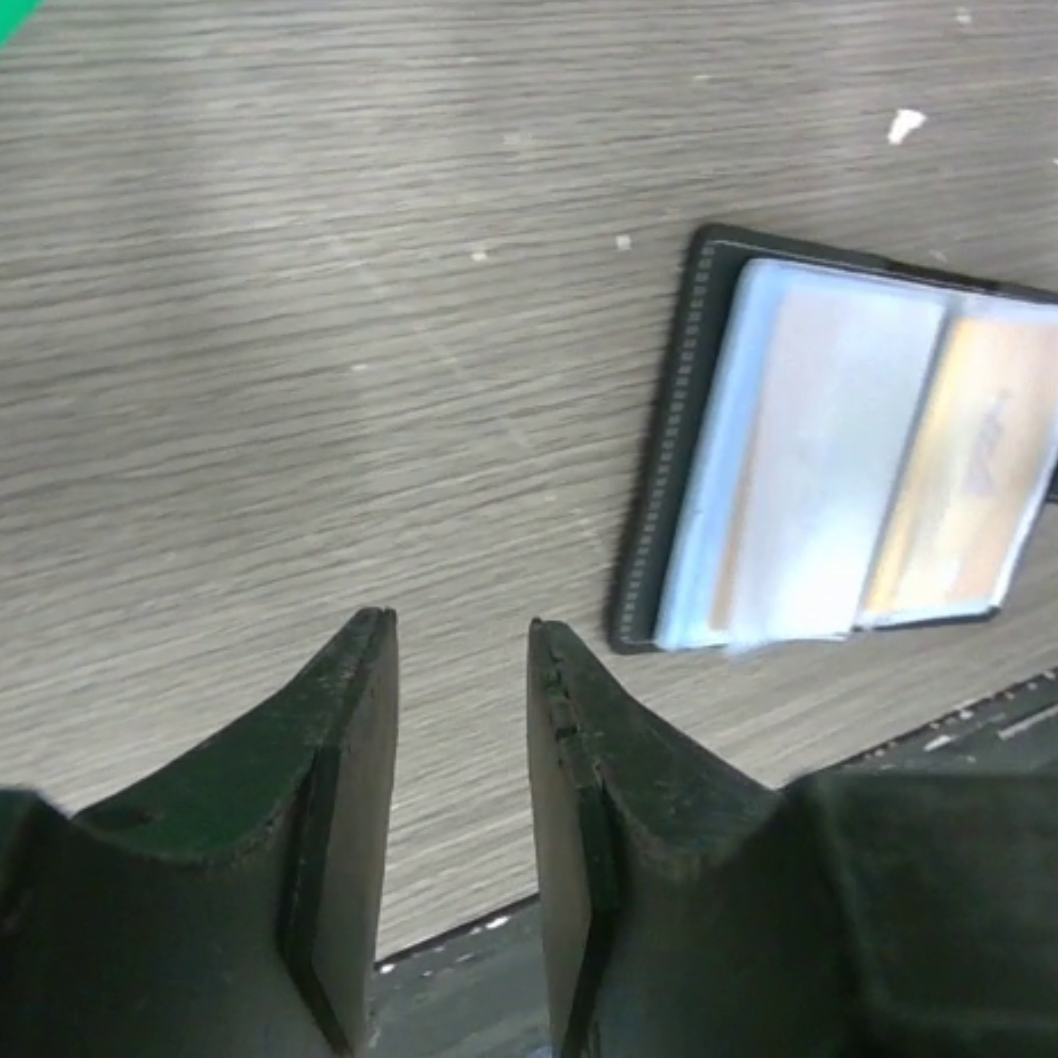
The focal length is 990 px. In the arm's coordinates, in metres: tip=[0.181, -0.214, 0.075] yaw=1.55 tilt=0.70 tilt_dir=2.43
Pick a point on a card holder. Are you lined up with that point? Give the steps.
Card holder: at (683, 486)
Where the gripper would land, going straight down: (316, 509)
Offset right in the picture ≈ 0.089 m
Offset up in the picture ≈ -0.007 m (measured in the arm's xy plane; from this camera angle, the point appears above the landing spot)
Picture right, in the arm's axes = (cos(yaw), sin(yaw)) = (cos(1.55), sin(1.55)) = (0.021, 1.000)
Picture up, in the arm's axes = (-sin(yaw), cos(yaw)) = (-1.000, 0.021)
Move = offset right × picture right + offset up × picture up = 0.089 × (0.021, 1.000) + (-0.007) × (-1.000, 0.021) = (0.009, 0.089) m
Target = tip + move = (0.181, -0.214) + (0.009, 0.089) = (0.190, -0.125) m
Length of the move = √(0.009² + 0.089²) = 0.089 m
Lined up (within 0.02 m)? 0.089 ≥ 0.02, so no
